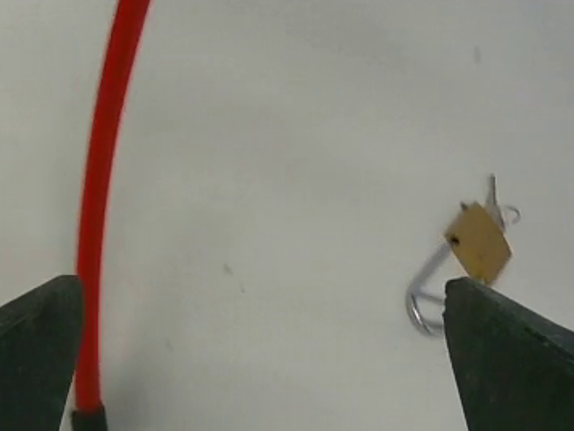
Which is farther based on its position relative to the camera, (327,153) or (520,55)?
(520,55)

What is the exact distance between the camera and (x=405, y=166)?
52.1cm

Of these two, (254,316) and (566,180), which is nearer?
(254,316)

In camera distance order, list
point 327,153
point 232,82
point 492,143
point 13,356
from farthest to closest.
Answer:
point 492,143, point 327,153, point 232,82, point 13,356

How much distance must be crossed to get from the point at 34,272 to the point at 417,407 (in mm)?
285

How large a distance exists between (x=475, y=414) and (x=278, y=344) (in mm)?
283

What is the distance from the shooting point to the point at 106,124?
10.65 inches

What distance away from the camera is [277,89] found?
461 mm

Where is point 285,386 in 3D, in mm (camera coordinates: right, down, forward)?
(-1, 109, 400)

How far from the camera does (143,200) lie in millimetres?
377

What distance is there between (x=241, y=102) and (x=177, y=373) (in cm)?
19.1

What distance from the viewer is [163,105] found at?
0.40 m

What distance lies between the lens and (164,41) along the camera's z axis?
1.363ft

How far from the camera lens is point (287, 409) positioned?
396 mm

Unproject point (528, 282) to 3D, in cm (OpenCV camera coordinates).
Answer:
(21.7, 6.0, 57.5)

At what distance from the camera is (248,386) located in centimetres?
38.5

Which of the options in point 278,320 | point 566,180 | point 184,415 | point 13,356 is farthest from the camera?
point 566,180

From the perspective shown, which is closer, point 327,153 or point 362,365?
point 362,365

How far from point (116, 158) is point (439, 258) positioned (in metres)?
0.27

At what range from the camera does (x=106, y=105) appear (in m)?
0.26

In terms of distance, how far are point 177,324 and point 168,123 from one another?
0.13 meters

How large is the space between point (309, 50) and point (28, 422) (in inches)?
16.41

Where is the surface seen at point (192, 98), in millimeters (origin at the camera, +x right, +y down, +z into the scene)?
(-63, -77, 416)
